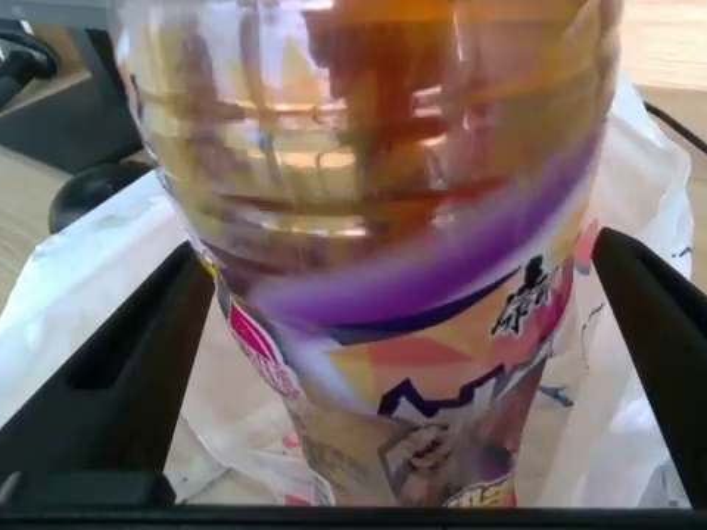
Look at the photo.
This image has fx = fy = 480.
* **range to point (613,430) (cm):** 12.2
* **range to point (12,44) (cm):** 62.8
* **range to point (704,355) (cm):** 8.0
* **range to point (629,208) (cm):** 19.1
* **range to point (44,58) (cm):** 63.2
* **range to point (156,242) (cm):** 19.9
